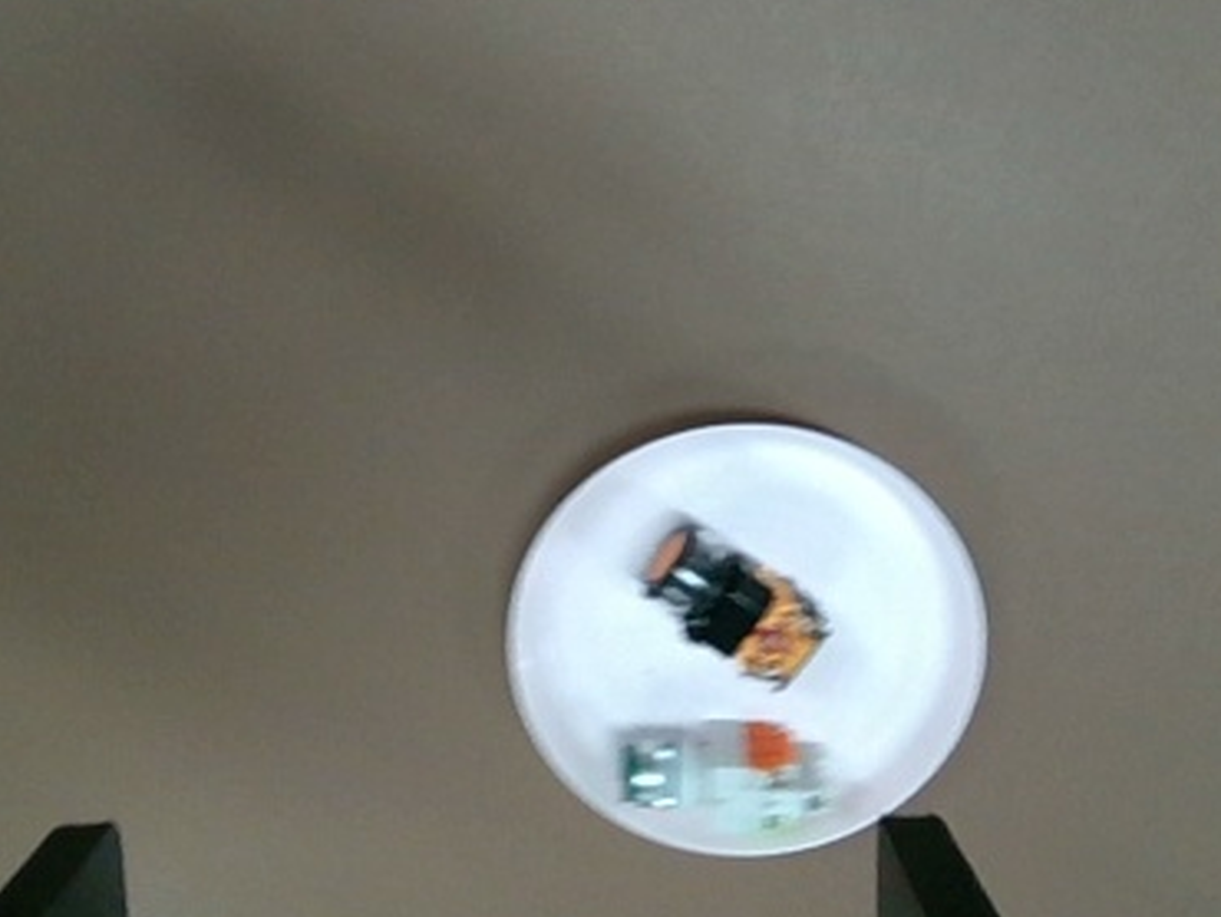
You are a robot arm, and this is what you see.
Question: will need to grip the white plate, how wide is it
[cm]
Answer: 18.7 cm.

